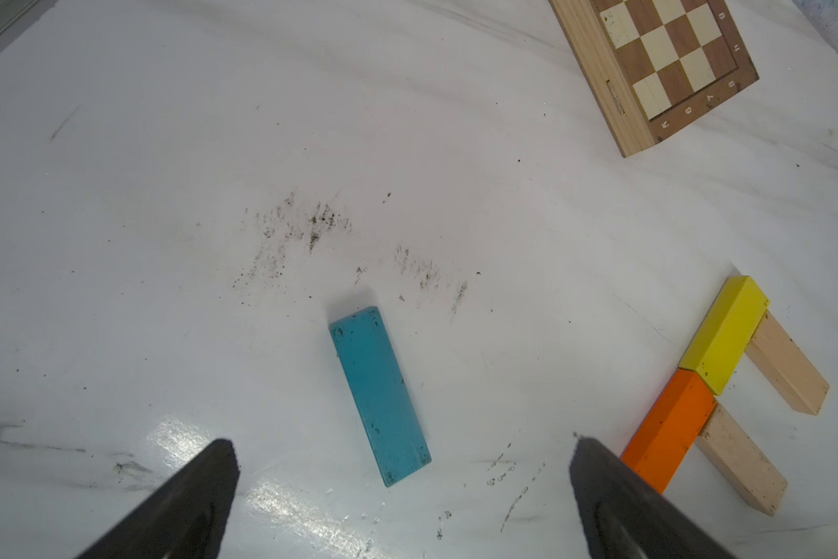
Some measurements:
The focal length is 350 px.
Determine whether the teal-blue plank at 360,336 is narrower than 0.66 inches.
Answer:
No.
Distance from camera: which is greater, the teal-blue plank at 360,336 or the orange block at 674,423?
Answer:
the orange block
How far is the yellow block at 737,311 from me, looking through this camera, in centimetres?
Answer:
Roughly 26.9 centimetres from the viewpoint.
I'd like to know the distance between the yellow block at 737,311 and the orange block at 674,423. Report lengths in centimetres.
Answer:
It comes to 9.8 centimetres.
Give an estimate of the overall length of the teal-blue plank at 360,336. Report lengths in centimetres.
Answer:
close to 8.9 centimetres
